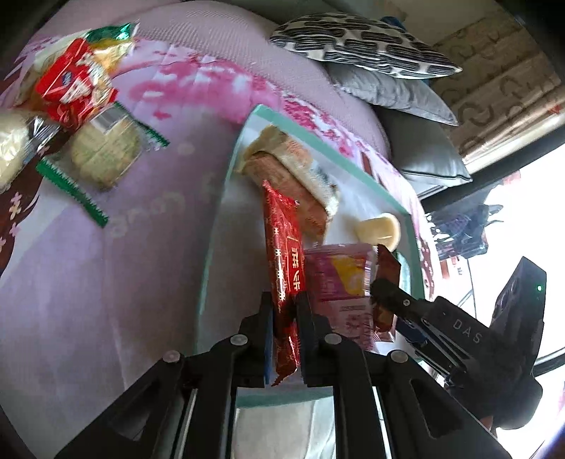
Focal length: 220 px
- Say which is more distant from the camera: point (321, 338) or point (409, 303).
- Point (409, 303)
- Say which is more distant from the camera: point (447, 197) or point (290, 260).
- Point (447, 197)
- Say which is more distant from the camera: point (169, 245) or point (264, 331).
- Point (169, 245)
- How far from the camera would you say point (172, 215) is (m)? Round it.
- ~0.13 m
- Estimate the true distance between point (321, 338) and point (447, 197). I need it in m. Round it.
- ~1.13 m
